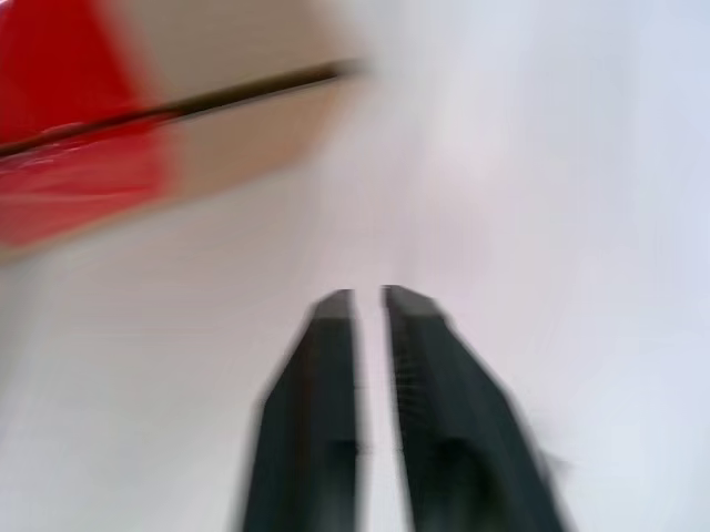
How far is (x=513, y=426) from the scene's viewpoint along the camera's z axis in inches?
2.50

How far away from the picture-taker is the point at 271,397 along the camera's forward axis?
0.221 ft

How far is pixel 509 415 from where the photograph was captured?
6.5 cm

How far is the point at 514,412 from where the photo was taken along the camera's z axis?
0.066m

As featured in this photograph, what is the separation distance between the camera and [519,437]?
63 millimetres
